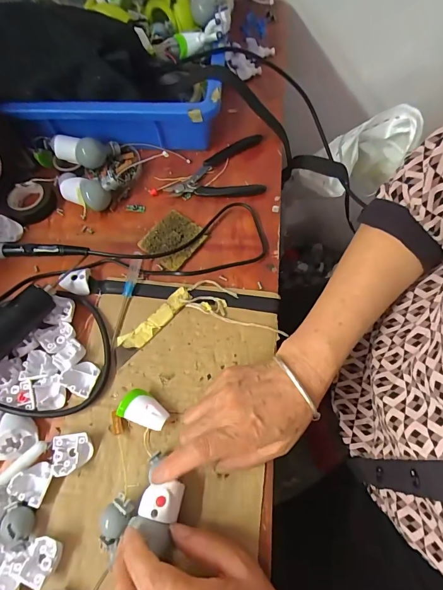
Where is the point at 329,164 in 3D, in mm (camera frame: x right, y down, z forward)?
(156, -189, 509)

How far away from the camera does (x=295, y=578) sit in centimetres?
39.1

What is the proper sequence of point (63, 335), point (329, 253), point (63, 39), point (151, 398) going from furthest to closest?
point (329, 253) > point (63, 39) > point (63, 335) > point (151, 398)

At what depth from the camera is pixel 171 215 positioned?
43.5 cm

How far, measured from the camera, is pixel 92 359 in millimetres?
362

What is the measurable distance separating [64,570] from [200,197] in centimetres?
39.5

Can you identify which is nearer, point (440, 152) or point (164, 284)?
point (440, 152)

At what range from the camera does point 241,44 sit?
0.55 m

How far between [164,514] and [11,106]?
18.79 inches

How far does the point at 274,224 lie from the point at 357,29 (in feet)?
1.97

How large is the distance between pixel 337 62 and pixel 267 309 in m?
0.75

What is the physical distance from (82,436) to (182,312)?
0.491 feet

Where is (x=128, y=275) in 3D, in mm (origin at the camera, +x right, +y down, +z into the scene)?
(-107, -23, 403)

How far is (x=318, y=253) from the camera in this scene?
3.229 ft

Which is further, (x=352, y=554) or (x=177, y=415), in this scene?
(x=352, y=554)

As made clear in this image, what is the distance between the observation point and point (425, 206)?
0.937 feet

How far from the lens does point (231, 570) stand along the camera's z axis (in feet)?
0.83

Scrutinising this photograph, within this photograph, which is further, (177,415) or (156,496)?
(177,415)

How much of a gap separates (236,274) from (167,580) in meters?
0.27

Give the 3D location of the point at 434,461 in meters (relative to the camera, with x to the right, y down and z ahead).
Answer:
(0.138, 0.108, 0.228)

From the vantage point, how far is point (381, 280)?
32.6cm

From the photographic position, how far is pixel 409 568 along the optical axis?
1.255 ft

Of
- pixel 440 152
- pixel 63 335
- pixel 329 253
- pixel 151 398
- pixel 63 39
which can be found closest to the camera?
pixel 440 152
